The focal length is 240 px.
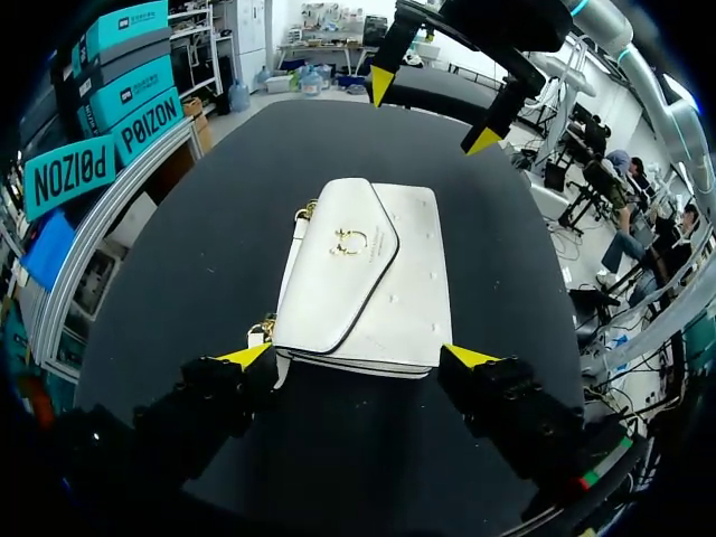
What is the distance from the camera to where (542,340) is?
0.738ft

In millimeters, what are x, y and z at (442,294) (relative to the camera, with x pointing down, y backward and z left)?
(24, -190, -72)

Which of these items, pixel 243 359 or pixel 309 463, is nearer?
pixel 243 359

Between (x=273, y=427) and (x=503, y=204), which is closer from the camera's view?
(x=273, y=427)

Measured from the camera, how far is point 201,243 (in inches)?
10.59

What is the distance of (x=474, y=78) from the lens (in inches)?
109.73

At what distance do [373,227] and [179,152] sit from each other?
3.290ft

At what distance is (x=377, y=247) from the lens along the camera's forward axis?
0.210 meters

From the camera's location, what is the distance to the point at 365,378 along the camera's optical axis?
0.199 m

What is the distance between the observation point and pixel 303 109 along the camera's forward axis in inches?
21.69

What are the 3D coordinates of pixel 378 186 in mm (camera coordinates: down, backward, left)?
(-96, -270, -25)

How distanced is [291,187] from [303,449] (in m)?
0.338

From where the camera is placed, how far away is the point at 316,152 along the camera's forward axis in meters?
0.401

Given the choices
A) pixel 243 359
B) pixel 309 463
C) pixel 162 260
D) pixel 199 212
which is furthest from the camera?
pixel 199 212

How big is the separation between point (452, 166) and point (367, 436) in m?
0.465

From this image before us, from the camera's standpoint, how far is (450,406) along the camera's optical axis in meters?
0.186

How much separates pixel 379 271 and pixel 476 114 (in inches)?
41.48

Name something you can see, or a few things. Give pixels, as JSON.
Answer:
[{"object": "gold chain", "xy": [266, 327]}]
